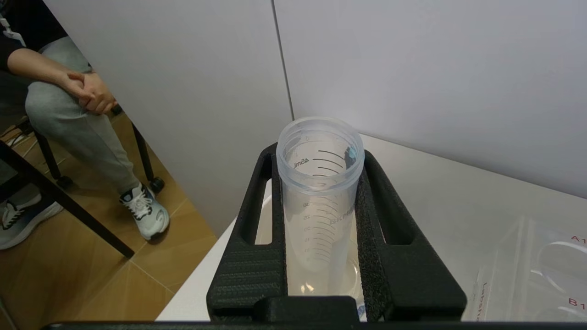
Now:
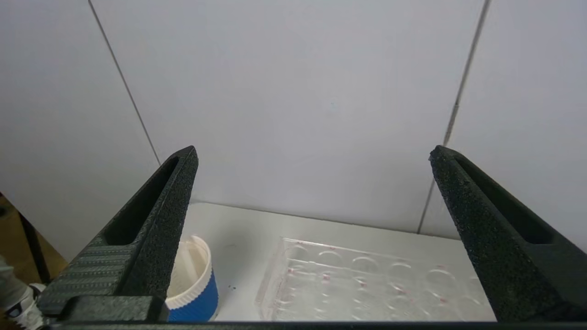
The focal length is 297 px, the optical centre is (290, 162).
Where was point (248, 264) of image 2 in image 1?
hidden
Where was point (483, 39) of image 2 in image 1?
out of view
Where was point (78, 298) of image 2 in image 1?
on the gripper
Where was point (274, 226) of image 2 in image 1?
[446, 178]
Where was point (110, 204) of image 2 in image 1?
[207, 112]
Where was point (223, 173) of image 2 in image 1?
[379, 80]
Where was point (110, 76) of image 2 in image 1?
out of view
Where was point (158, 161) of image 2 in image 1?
[278, 54]
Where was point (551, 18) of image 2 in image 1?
out of view
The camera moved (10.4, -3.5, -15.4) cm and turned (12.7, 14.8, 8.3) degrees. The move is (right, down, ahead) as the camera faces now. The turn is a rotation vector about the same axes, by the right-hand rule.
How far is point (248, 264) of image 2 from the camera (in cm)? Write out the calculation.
In image 1: hidden, so can't triangulate
Depth ≈ 41.3 cm
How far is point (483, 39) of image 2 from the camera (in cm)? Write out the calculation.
In image 1: out of view, so can't triangulate
Depth ≈ 26.0 cm
